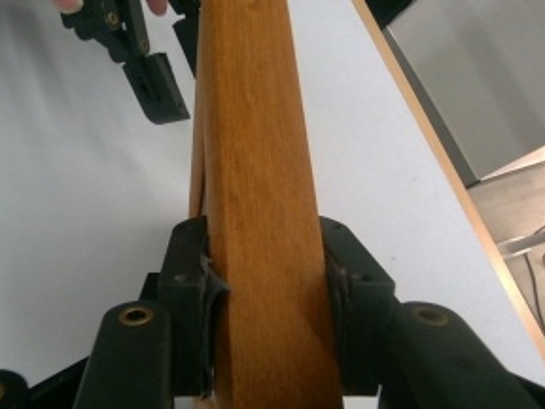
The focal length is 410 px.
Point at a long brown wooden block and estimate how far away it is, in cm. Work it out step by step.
Location: (258, 190)
Opposite edges: (211, 235), (318, 221)
Size in the image = sqrt((318 - 211)**2 + (235 - 221)**2) = 108 px
Actual size ~ 2.3 cm
Distance = focal length * actual size / size in the image = 410 * 2.3 / 108 = 8.7 cm
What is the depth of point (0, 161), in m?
0.228
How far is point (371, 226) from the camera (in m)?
0.343
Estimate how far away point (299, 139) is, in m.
0.092
